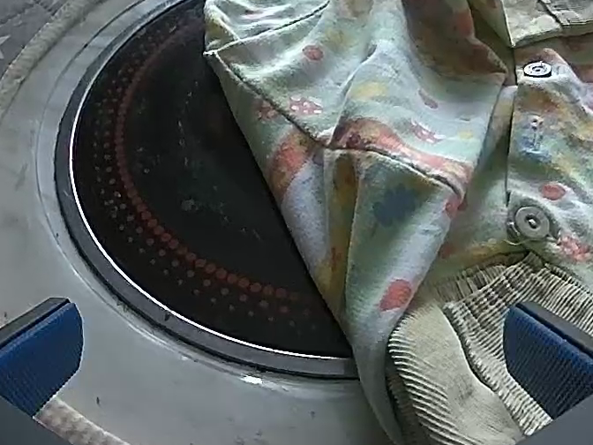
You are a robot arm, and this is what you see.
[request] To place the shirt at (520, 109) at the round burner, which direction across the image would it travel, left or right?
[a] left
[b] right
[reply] a
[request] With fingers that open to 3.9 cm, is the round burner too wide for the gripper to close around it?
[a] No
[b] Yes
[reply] b
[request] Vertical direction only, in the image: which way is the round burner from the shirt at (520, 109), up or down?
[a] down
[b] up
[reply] a
